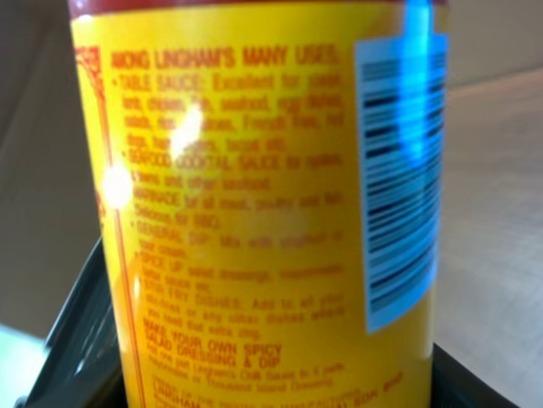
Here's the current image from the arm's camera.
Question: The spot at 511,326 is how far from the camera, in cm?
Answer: It's roughly 22.9 centimetres from the lens.

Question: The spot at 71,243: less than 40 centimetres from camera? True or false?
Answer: false

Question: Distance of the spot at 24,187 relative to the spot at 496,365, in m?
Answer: That's roughly 0.915 metres.

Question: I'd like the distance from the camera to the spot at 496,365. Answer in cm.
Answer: The camera is 22.7 centimetres from the spot at 496,365.

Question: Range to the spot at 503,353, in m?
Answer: Roughly 0.226 metres from the viewpoint.

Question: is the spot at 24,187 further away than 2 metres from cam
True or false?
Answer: false

